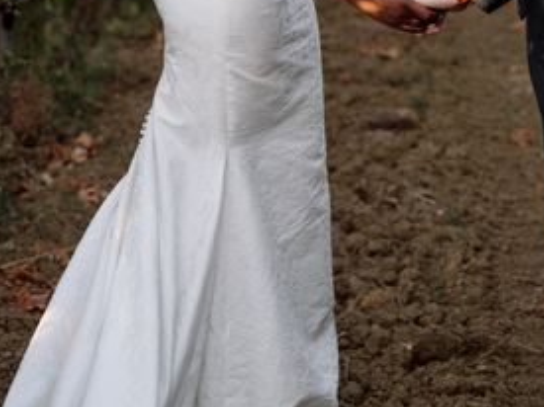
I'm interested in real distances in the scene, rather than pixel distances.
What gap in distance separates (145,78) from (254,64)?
14.9ft

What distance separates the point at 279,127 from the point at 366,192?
2.43m

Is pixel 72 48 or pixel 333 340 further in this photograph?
pixel 72 48

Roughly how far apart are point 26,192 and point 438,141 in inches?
76.3

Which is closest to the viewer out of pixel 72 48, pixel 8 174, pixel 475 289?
pixel 475 289

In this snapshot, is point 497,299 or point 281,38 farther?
point 497,299

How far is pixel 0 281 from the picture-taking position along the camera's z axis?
19.7 feet

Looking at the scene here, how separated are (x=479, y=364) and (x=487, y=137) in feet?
9.25

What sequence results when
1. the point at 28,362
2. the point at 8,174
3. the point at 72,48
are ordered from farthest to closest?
the point at 72,48
the point at 8,174
the point at 28,362

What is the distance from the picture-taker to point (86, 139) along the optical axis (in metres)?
7.76

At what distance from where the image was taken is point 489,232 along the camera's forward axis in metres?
6.71

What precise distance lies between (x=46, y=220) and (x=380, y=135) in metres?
1.84

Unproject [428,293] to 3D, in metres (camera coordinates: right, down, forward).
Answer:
(0.54, 0.31, 5.93)

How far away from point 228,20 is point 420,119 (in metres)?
3.85

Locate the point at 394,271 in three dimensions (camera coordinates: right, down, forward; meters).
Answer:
(0.44, 0.24, 6.15)

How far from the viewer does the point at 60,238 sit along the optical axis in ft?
21.3

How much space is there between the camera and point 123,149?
301 inches

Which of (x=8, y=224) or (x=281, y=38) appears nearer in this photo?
(x=281, y=38)

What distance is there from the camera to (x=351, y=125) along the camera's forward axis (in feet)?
26.4

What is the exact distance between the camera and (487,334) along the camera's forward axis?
18.5ft

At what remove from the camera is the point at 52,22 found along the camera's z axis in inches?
344

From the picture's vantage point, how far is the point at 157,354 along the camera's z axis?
173 inches

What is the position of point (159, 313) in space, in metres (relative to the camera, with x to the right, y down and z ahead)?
(-0.29, 0.28, 4.42)
